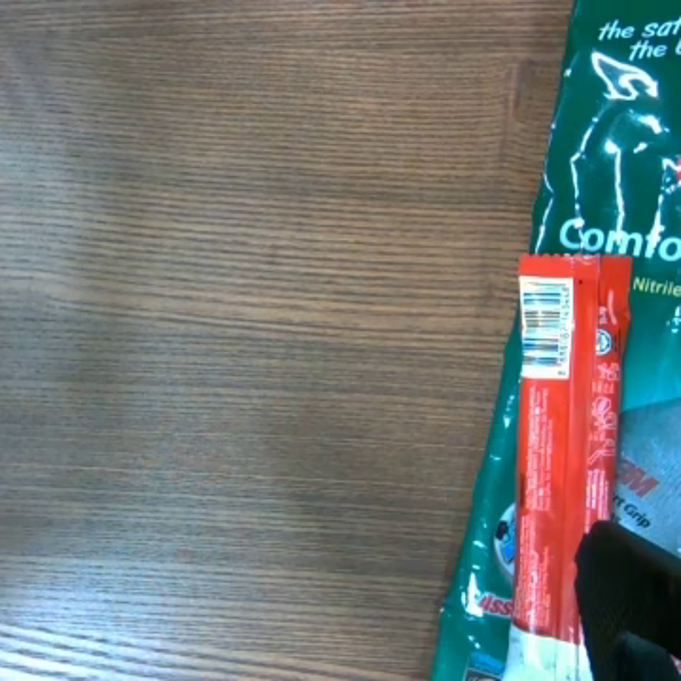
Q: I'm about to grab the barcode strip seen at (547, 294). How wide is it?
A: 1.4cm
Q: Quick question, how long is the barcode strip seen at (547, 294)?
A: 3.1cm
